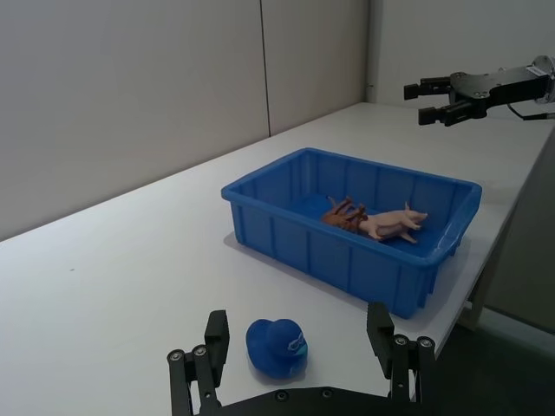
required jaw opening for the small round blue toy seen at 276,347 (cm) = 4.6
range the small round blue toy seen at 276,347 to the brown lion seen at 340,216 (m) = 0.184
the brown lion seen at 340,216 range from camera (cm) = 39.0
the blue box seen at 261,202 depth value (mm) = 357
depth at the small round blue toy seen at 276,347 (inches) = 9.6
